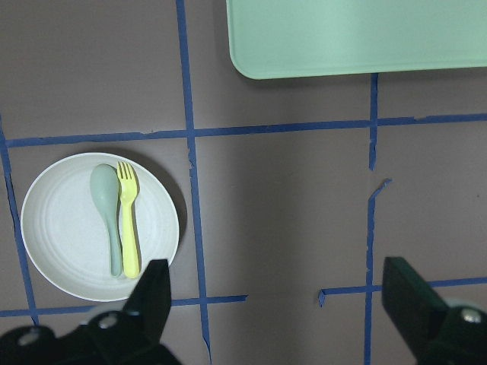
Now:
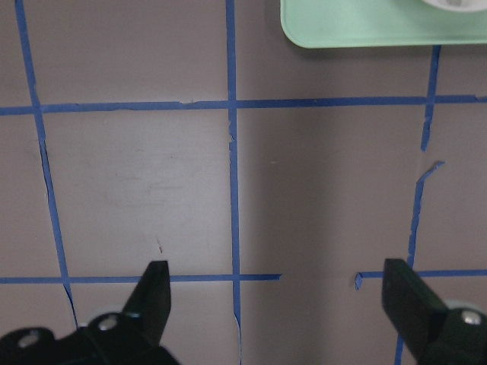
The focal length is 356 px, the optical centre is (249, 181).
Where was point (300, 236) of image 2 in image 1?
[262, 256]
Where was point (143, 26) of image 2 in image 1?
[103, 65]
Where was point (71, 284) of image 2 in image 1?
[39, 316]
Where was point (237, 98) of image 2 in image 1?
[195, 127]
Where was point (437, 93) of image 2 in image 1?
[379, 117]
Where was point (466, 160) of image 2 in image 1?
[412, 176]
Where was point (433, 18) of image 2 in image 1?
[369, 50]
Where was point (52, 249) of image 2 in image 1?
[18, 281]
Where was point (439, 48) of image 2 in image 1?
[377, 75]
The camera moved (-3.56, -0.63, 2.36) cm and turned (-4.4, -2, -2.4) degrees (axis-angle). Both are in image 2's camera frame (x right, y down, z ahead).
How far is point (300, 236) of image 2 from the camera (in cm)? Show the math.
Match in image 1: (262, 256)
Lens distortion: small
With the camera's turn undone = (262, 256) rotated by (4.4, 2, 2.4) degrees = (272, 229)
Disparity in x = 272 - 300 = -28 px
Pixels from centre = 272 - 249 = 23 px
Depth = (focal length * move right - pixels from centre * move ahead) / disparity = (356 * (-3.56) - 23 * 2.36) / (-28) = (-1267.36 - 54.28) / (-28) = -1321.64 / (-28) = 47.2 cm
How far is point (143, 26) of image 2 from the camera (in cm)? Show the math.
Match in image 1: (103, 65)
Lens distortion: small
With the camera's turn undone = (103, 65) rotated by (4.4, 2, 2.4) degrees = (119, 30)
Disparity in x = 119 - 143 = -24 px
Pixels from centre = 119 - 249 = -130 px
Depth = (focal length * move right - pixels from centre * move ahead) / disparity = (356 * (-3.56) - (-130) * 2.36) / (-24) = (-1267.36 - (-306.8)) / (-24) = -960.56 / (-24) = 40.0 cm
